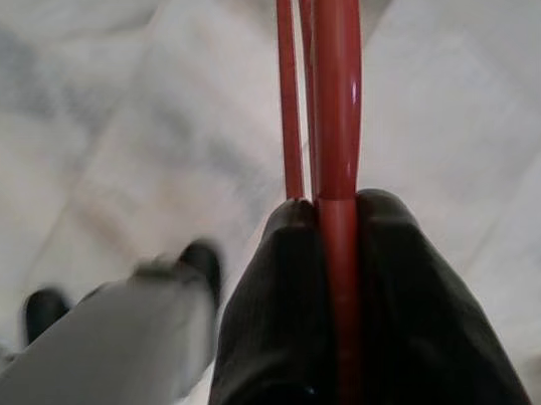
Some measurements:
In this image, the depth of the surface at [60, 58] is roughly 62.8 cm.
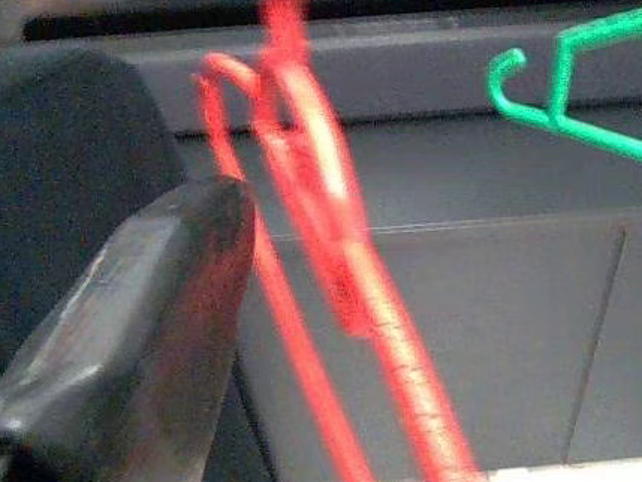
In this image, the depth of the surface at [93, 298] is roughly 6.4 cm.
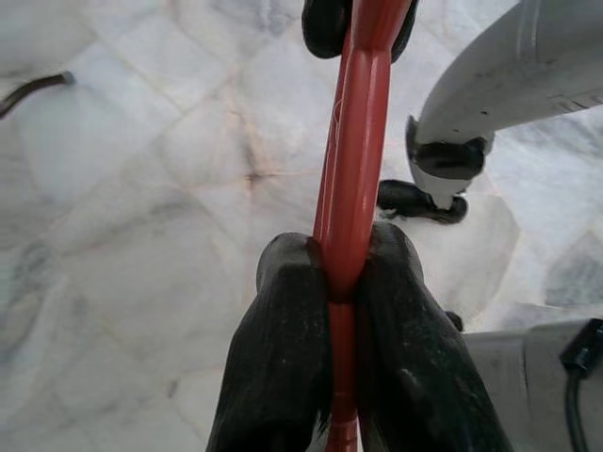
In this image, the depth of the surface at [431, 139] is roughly 44.1 cm.
